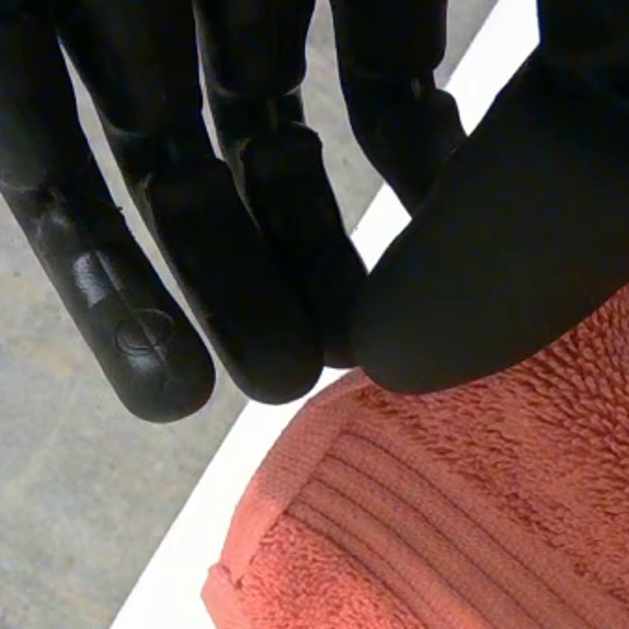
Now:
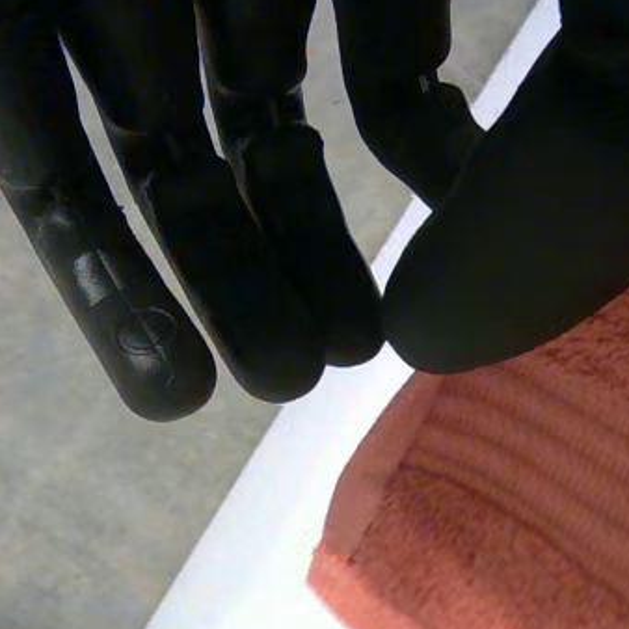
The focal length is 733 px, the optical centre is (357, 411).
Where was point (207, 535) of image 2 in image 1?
[153, 563]
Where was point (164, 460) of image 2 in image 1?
[111, 492]
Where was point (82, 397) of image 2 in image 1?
[30, 433]
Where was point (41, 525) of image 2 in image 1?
out of view
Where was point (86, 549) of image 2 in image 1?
[34, 580]
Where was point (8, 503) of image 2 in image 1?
out of view
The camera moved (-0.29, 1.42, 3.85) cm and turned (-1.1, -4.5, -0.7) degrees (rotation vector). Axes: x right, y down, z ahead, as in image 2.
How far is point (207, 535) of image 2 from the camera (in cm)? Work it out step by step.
In image 1: (153, 563)
Lens distortion: small
Corrected for the turn = (153, 563) rotated by (1.1, 4.5, 0.7) degrees = (213, 544)
Parallax in y = 544 − 535 = 9 px, too small to triangulate
Depth ≈ 56.9 cm
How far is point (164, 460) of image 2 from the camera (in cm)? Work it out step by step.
In image 1: (111, 492)
Lens distortion: small
Corrected for the turn = (111, 492) rotated by (1.1, 4.5, 0.7) degrees = (173, 474)
Parallax in y = 474 − 460 = 14 px
Pixels from centre = 474 − 411 = 63 px
Depth = (focal length × move down − pixels from centre × move ahead) ÷ parallax = (733 × 1.42 − 63 × 3.85) ÷ 14 = (1040.86 − 242.55) ÷ 14 = 798.31 ÷ 14 = 57.0 cm
